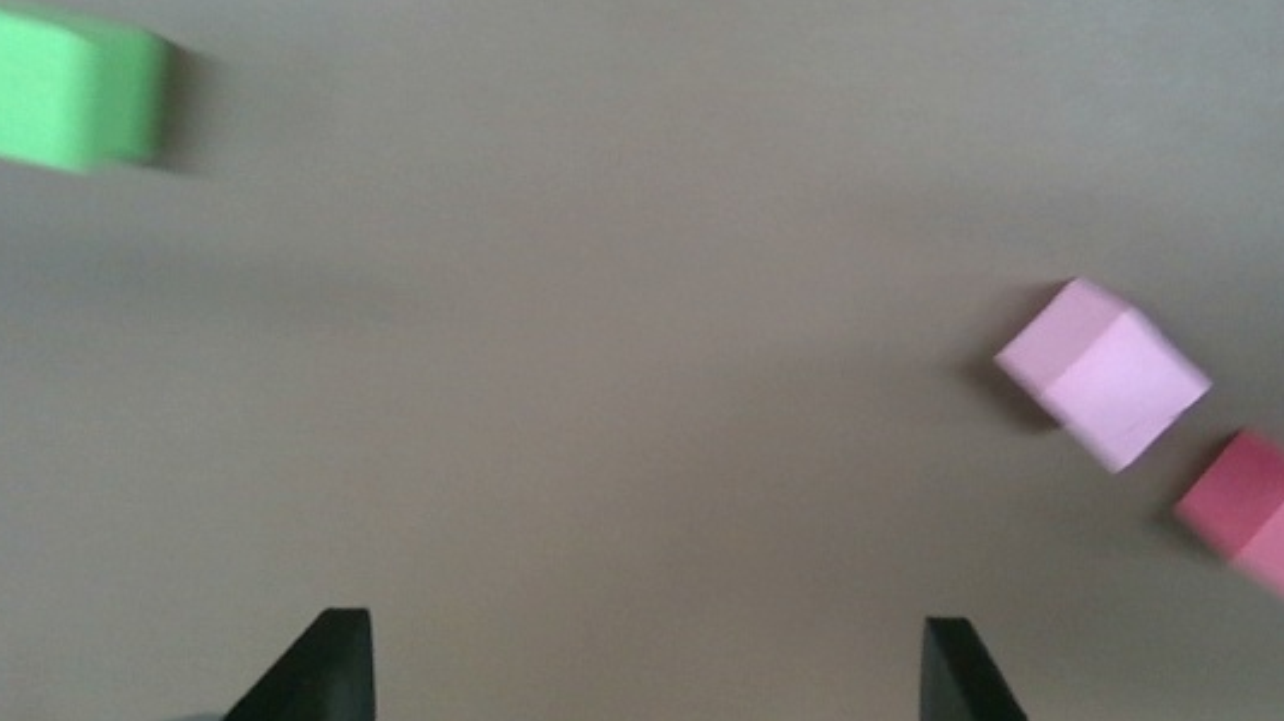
The real width of the pinkish block located at (1097, 366) is roughly 8.3cm.
The distance between the camera and the pinkish block located at (1097, 366) comes out to 45.1cm.
